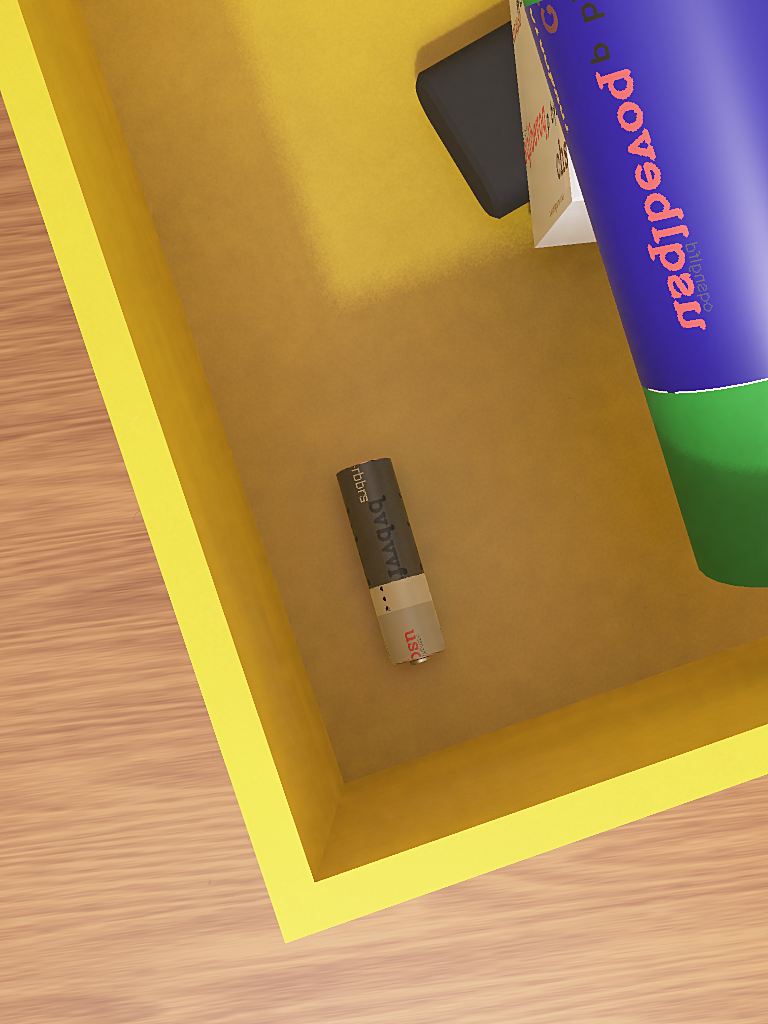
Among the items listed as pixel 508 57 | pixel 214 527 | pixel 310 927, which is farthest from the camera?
pixel 508 57

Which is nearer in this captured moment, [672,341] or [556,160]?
[672,341]

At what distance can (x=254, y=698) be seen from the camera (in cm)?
24.1

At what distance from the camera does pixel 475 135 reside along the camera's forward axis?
394mm

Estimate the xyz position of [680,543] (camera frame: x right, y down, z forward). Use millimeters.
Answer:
(75, 8, 406)

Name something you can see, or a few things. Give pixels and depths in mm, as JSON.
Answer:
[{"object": "battery", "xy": [391, 561], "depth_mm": 392}]

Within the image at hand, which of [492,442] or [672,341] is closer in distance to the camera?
[672,341]

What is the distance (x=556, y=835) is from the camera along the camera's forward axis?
0.24 metres

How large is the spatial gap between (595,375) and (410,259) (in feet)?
0.18

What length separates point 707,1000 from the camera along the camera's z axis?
40.0cm

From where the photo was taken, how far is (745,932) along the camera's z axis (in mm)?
401

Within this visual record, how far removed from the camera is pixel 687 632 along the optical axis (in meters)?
0.41

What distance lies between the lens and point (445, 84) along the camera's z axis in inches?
15.57

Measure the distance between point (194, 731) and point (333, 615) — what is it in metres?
0.05

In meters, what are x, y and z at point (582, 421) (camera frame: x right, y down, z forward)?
(0.051, -0.023, 0.409)

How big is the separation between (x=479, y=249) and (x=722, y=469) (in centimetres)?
13.4

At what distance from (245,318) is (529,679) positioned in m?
0.12

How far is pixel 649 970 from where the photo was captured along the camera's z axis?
1.315ft
